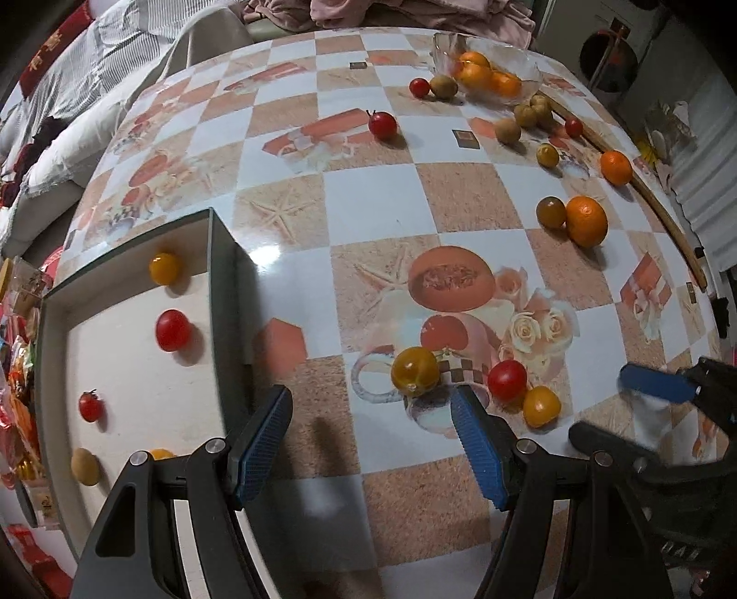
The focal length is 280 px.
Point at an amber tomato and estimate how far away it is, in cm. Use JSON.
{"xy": [415, 371], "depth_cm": 12.5}
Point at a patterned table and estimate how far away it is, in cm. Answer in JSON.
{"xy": [369, 198], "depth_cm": 17.5}
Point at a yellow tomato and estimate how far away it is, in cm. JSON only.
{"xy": [541, 406], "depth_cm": 12.3}
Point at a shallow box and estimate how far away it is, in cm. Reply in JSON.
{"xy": [214, 277], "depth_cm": 12.4}
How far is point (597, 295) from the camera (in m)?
0.157
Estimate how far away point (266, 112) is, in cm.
20.8
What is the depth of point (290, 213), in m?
0.171
